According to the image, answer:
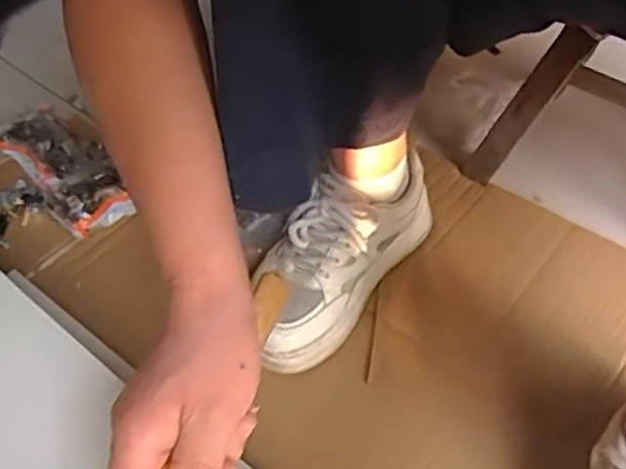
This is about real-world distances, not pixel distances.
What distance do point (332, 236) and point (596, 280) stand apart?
0.270 m

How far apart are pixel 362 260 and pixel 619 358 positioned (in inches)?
9.46

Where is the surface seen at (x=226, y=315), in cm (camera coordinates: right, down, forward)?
(-4.2, 3.9, 32.9)

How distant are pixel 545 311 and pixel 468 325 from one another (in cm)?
7.7

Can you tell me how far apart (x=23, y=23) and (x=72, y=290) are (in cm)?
55.2

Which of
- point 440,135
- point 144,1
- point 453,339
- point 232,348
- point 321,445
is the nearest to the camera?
point 232,348

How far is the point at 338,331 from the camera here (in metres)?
0.620

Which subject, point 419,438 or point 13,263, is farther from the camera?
point 13,263

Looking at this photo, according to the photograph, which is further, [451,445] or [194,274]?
[451,445]

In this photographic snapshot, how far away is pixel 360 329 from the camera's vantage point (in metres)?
0.643

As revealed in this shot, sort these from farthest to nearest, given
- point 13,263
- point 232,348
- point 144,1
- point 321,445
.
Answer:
1. point 13,263
2. point 321,445
3. point 144,1
4. point 232,348

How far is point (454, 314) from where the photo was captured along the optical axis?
0.645 metres

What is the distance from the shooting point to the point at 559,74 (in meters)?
0.662

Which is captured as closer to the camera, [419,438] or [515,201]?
[419,438]

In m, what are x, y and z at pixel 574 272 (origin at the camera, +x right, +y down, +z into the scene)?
(0.252, 0.036, 0.684)

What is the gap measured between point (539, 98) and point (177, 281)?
1.548 feet

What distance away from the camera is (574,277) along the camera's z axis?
2.231ft

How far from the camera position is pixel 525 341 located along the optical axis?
0.631 metres

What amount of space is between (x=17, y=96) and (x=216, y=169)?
54.07 inches

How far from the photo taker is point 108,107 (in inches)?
14.25

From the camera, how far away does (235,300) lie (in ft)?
1.097

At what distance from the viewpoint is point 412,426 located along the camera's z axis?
22.42 inches

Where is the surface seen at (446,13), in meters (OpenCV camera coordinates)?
(0.075, -0.125, 0.395)
